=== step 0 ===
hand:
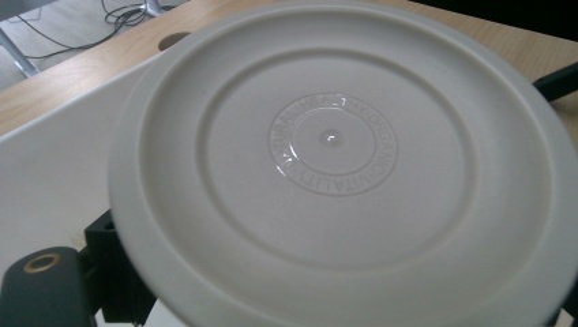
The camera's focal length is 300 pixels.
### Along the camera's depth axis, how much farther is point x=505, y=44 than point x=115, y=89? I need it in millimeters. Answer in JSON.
{"answer_mm": 164}

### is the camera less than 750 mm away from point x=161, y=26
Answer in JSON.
{"answer": true}

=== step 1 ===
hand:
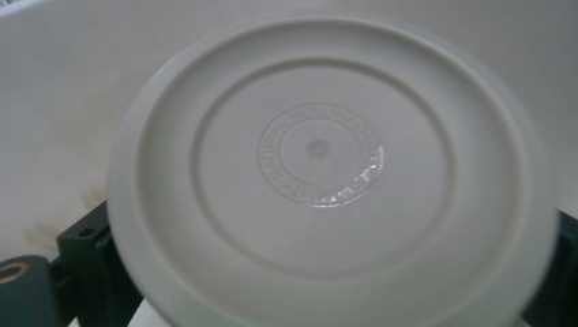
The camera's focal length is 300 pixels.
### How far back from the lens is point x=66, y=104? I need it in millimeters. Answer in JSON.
{"answer_mm": 105}

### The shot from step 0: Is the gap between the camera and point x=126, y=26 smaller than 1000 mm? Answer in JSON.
{"answer": false}

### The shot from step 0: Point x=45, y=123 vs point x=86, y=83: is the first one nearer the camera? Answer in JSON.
{"answer": true}

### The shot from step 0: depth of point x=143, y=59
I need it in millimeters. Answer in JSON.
{"answer_mm": 342}

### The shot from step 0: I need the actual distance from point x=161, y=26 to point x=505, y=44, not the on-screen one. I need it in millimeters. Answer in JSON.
{"answer_mm": 416}

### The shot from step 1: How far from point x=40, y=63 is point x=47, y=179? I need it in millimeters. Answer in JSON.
{"answer_mm": 47}

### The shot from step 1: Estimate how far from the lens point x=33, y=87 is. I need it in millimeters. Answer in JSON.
{"answer_mm": 96}

